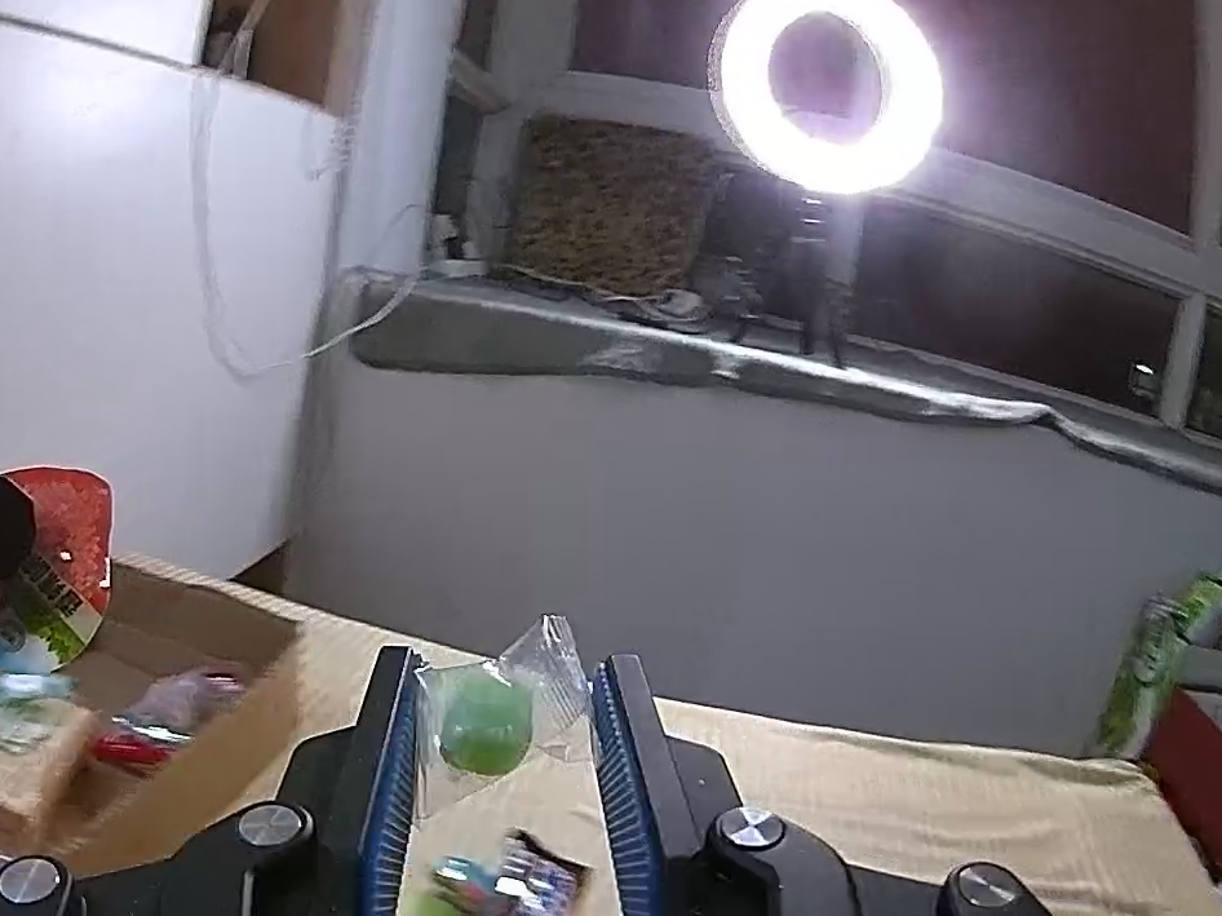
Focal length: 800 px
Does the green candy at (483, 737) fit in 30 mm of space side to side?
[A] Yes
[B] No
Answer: A
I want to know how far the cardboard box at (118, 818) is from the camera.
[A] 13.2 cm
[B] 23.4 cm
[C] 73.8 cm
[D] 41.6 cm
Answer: B
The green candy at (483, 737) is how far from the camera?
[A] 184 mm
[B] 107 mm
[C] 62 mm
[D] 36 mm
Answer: B
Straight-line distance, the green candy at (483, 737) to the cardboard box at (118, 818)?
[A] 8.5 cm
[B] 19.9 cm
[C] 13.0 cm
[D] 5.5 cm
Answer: B
